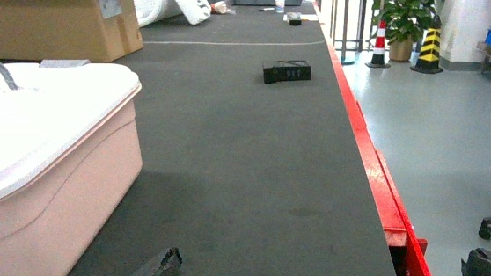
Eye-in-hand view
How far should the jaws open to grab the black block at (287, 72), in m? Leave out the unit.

0.063

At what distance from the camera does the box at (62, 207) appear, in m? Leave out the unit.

0.337

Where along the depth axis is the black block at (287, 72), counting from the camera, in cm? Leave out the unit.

98.4

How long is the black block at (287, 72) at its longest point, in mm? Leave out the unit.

135

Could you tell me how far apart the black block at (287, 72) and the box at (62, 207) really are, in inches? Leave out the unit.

29.8

